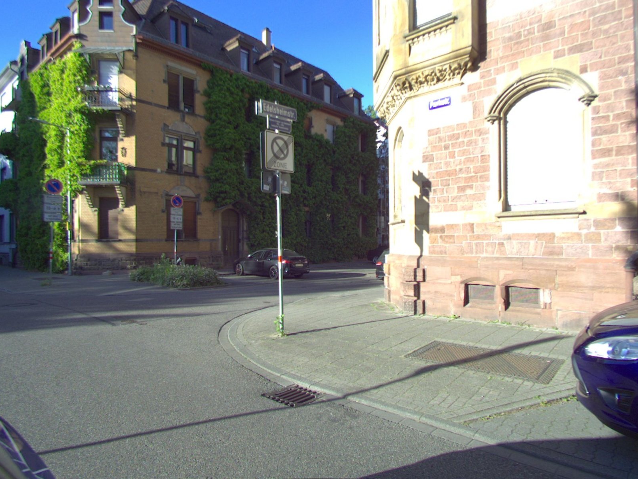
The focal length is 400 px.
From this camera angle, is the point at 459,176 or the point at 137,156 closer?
the point at 459,176

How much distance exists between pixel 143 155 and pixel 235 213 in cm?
624

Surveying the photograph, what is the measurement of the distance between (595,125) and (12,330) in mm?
10271

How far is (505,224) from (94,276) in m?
19.2

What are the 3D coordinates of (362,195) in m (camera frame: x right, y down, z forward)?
(3.66, -3.59, 33.28)

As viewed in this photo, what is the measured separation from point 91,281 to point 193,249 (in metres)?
5.41

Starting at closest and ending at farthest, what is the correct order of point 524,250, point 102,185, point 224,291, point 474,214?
point 524,250
point 474,214
point 224,291
point 102,185

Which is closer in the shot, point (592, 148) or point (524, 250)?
point (592, 148)

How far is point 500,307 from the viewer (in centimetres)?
674

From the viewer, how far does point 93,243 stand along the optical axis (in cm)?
1972

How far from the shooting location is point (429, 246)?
25.1 feet

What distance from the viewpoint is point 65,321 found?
8.17 metres

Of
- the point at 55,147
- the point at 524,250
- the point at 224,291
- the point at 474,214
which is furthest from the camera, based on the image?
the point at 55,147

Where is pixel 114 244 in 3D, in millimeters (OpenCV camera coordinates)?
(-10071, 244, 19774)

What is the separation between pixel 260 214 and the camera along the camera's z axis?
83.2 ft

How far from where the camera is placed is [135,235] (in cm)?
1987

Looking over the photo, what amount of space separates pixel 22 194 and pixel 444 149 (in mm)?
26674

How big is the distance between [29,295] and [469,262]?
1419 cm

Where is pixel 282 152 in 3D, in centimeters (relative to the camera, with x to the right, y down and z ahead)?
(-59, -136, 640)

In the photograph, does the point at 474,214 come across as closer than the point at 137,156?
Yes

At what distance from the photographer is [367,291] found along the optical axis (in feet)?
42.4

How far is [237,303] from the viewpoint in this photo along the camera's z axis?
11.3 metres

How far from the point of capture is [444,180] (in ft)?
24.5
